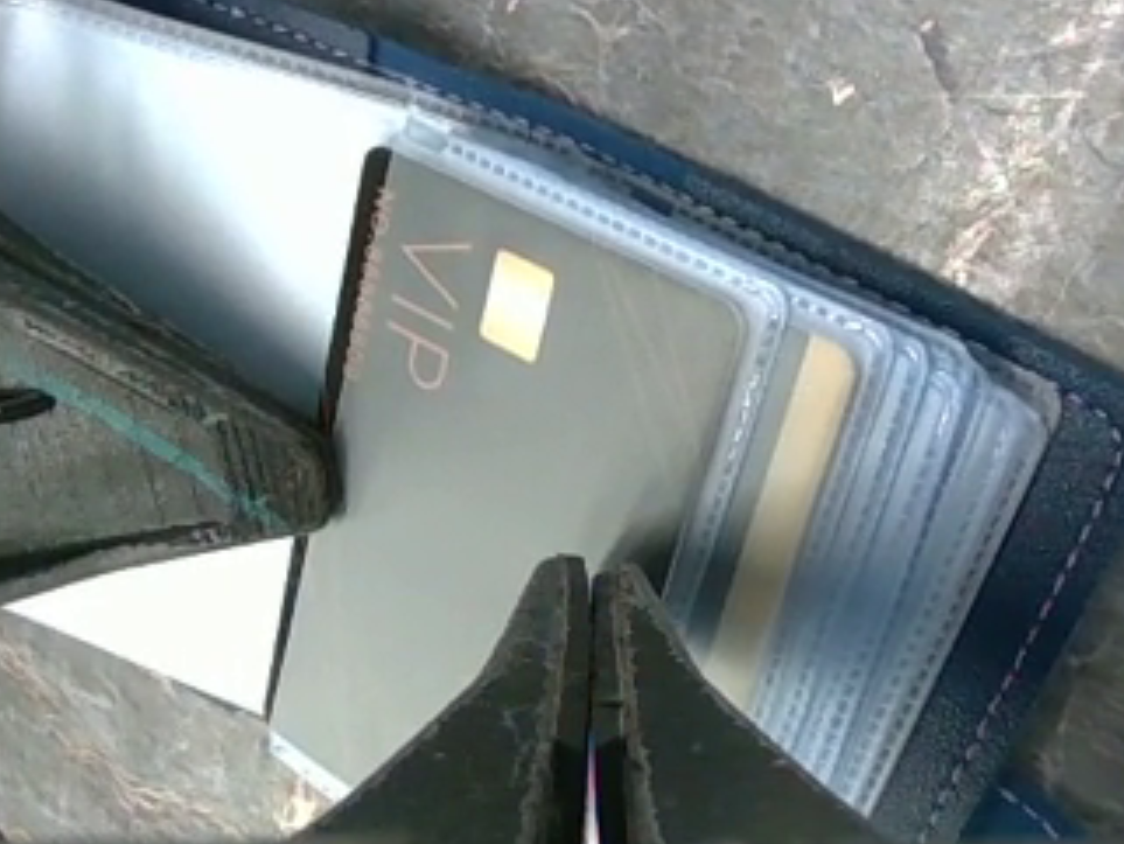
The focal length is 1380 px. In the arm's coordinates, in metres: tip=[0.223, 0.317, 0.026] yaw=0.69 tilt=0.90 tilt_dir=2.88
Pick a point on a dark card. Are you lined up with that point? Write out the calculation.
Dark card: at (533, 383)
Going straight down, the gripper lands at: (679, 555)
Gap right in the picture ≈ -0.011 m
Gap up in the picture ≈ 0.022 m
Picture right, in the arm's axes = (cos(yaw), sin(yaw)) = (cos(0.69), sin(0.69)) = (0.771, 0.637)
Picture up, in the arm's axes = (-sin(yaw), cos(yaw)) = (-0.637, 0.771)
Move = gap right × picture right + gap up × picture up = -0.011 × (0.771, 0.637) + 0.022 × (-0.637, 0.771) = (-0.022, 0.010) m
New position = tip + move = (0.223, 0.317) + (-0.022, 0.010) = (0.201, 0.327) m
Distance to move = √((-0.022)² + 0.010²) = 0.024 m
Lined up (within 0.02 m)? 0.024 ≥ 0.02, so no
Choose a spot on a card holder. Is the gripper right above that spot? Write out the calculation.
Card holder: at (1111, 460)
Going straight down, the gripper lands at: (679, 555)
Gap right in the picture ≈ 0.051 m
Gap up in the picture ≈ 0.019 m
Picture right, in the arm's axes = (cos(yaw), sin(yaw)) = (cos(0.69), sin(0.69)) = (0.771, 0.637)
Picture up, in the arm's axes = (-sin(yaw), cos(yaw)) = (-0.637, 0.771)
Move = gap right × picture right + gap up × picture up = 0.051 × (0.771, 0.637) + 0.019 × (-0.637, 0.771) = (0.027, 0.047) m
New position = tip + move = (0.223, 0.317) + (0.027, 0.047) = (0.250, 0.364) m
Distance to move = √(0.027² + 0.047²) = 0.054 m
Lined up (within 0.02 m)? 0.054 ≥ 0.02, so no
